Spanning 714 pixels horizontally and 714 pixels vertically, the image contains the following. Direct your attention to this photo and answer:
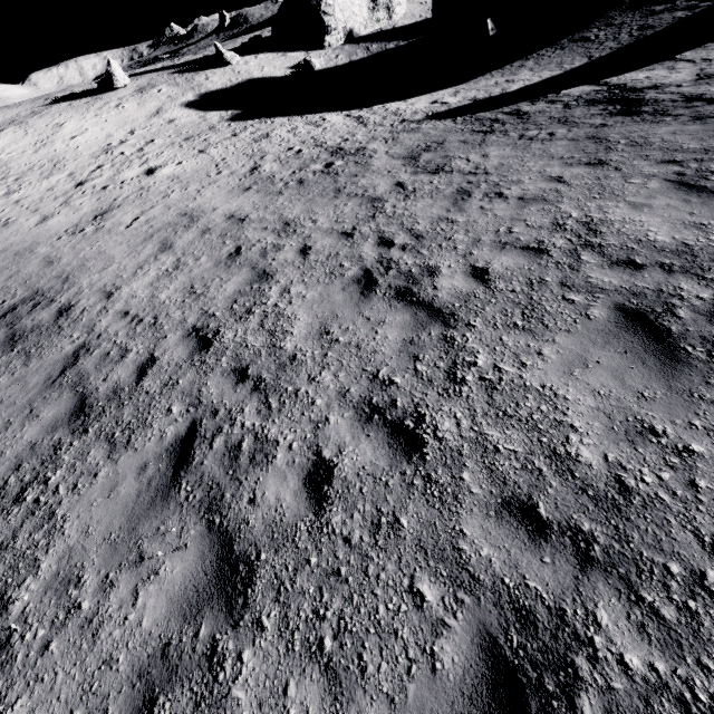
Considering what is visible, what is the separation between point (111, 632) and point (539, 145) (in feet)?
43.1

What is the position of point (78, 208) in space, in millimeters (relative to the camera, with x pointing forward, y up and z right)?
(14133, 5896, -11019)

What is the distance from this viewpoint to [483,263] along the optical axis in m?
6.05

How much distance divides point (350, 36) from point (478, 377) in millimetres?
43488

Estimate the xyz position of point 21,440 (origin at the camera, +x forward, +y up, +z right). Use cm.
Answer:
(549, -128, -516)

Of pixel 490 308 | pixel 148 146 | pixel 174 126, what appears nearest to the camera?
pixel 490 308

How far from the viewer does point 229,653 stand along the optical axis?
2900 millimetres

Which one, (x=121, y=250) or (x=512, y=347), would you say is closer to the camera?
(x=512, y=347)

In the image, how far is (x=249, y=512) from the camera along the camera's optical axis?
3752mm

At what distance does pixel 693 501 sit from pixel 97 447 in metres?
6.65

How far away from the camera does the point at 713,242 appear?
492cm

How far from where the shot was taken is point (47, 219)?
1366 centimetres

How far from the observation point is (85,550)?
3.91 metres

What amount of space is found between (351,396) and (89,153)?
23898mm

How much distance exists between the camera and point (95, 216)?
13.2m

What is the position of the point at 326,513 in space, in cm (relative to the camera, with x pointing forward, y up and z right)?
(353, -155, -30)

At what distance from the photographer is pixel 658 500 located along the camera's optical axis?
113 inches

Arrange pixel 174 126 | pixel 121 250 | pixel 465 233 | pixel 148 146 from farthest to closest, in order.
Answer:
pixel 174 126 > pixel 148 146 > pixel 121 250 > pixel 465 233

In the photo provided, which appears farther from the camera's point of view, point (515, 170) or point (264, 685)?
point (515, 170)

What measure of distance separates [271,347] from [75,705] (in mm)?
4202

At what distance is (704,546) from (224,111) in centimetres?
3086

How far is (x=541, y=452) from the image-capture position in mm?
3396

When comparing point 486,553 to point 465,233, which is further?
point 465,233
